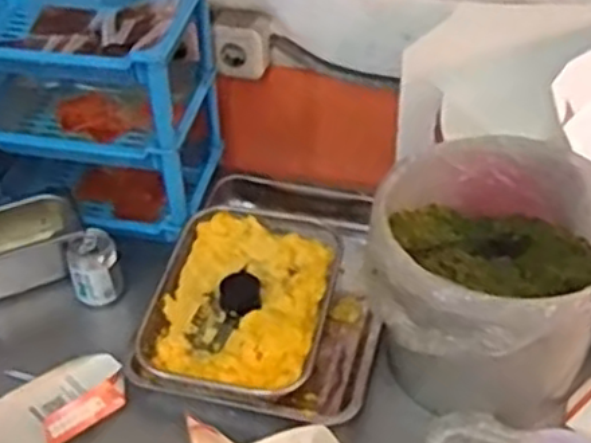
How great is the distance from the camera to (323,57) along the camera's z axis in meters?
1.21

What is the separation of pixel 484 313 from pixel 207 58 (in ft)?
1.85

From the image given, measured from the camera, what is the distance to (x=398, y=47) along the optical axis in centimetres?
119.5

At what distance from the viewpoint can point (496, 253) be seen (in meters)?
1.01

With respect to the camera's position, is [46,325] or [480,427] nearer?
[480,427]

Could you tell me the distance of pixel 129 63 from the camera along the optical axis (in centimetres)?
99.9

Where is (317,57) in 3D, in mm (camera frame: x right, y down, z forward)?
(28, -228, 1218)

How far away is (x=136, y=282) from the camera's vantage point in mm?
1156

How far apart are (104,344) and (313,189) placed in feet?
1.24

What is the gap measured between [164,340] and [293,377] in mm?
172

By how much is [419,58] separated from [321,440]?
507 millimetres

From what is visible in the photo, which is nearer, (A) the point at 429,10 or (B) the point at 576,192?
(B) the point at 576,192

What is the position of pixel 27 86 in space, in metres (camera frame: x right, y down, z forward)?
(-0.389, -0.196, 1.231)

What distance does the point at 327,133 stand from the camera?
1.40m

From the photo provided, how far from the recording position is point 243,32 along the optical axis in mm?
1205

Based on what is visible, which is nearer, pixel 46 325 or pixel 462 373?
pixel 462 373

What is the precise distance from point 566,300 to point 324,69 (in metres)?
0.55

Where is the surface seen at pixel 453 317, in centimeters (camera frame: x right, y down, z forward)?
(15.0, 9.3, 85.0)

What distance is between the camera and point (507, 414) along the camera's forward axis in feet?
3.30

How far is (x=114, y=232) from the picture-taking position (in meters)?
1.17

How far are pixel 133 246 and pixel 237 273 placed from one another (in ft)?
0.52
